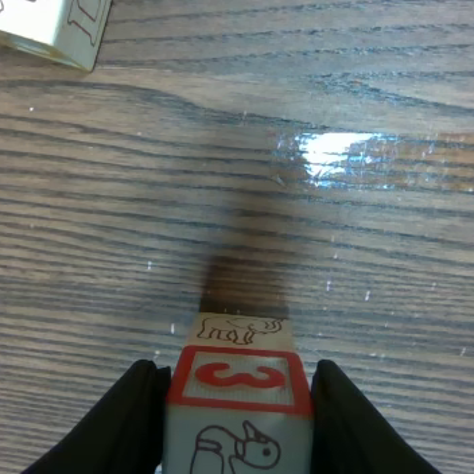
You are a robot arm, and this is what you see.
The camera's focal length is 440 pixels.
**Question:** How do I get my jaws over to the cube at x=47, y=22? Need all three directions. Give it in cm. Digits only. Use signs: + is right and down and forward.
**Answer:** [-4.5, -7.2, 5.5]

